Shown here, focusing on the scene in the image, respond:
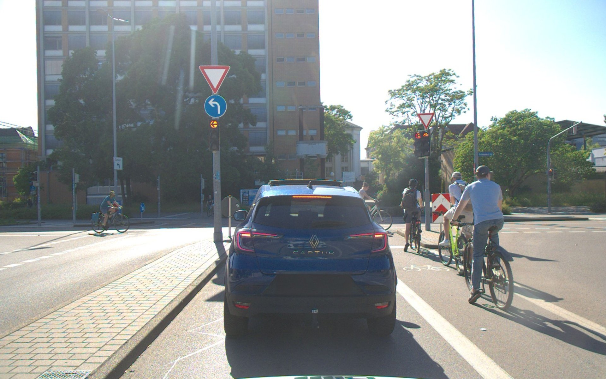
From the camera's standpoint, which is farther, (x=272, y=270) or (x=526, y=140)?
(x=526, y=140)

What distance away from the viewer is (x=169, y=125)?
5122cm

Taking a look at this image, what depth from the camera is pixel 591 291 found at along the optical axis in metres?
7.81

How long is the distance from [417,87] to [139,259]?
6306 cm

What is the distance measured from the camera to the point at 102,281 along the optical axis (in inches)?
336

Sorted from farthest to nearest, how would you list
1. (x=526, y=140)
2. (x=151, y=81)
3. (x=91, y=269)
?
1. (x=151, y=81)
2. (x=526, y=140)
3. (x=91, y=269)

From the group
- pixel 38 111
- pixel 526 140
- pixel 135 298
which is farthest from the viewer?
pixel 38 111

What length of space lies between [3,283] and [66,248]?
6016mm

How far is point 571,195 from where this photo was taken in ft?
149

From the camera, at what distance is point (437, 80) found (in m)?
69.9

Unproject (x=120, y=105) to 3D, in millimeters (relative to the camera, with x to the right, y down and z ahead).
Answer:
(-18421, -7549, 50005)

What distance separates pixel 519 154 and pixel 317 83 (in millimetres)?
43519

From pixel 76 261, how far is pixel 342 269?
8.85 m

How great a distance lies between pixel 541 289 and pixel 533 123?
3938 centimetres

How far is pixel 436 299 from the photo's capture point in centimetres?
724

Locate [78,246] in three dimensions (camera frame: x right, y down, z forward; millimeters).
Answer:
(-6855, 1719, 15232)

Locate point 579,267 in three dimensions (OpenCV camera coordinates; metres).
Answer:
(5.33, 1.52, 9.99)

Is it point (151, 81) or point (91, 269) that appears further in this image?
point (151, 81)

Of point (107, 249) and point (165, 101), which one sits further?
point (165, 101)

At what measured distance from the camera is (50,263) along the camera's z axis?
11304mm

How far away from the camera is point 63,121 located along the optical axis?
5141 cm

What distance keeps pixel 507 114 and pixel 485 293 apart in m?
42.2

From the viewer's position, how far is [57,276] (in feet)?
30.7
